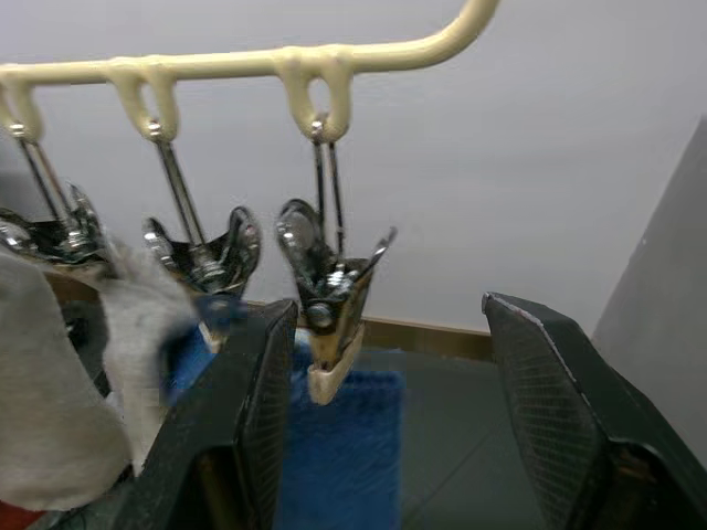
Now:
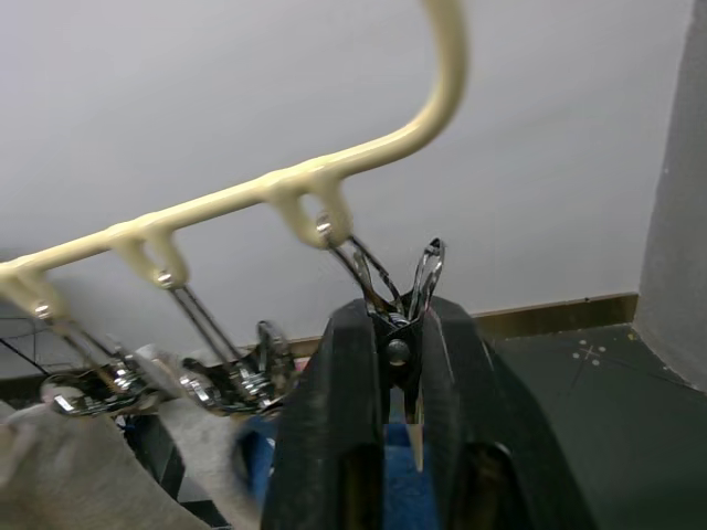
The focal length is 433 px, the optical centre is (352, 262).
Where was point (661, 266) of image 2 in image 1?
[613, 329]
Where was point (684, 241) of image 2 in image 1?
[640, 311]
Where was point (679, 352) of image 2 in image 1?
hidden
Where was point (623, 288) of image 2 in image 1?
hidden
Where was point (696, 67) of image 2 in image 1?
[699, 154]
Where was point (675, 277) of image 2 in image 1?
[622, 342]
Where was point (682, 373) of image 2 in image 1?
hidden
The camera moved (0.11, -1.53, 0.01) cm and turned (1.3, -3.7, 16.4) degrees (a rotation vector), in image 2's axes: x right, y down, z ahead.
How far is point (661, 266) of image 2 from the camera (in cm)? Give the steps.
Same point in image 1: (613, 329)
Lens distortion: small
Corrected for the turn = (613, 329) rotated by (-1.3, 3.7, -16.4) degrees = (663, 258)
Shift in y = 258 - 266 = -8 px, too small to triangulate
Depth ≈ 81.2 cm
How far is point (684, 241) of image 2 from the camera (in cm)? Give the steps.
Same point in image 1: (640, 311)
Lens distortion: small
Corrected for the turn = (640, 311) rotated by (-1.3, 3.7, -16.4) degrees = (686, 232)
Shift in y = 232 - 241 = -9 px, too small to triangulate
Depth ≈ 73.9 cm
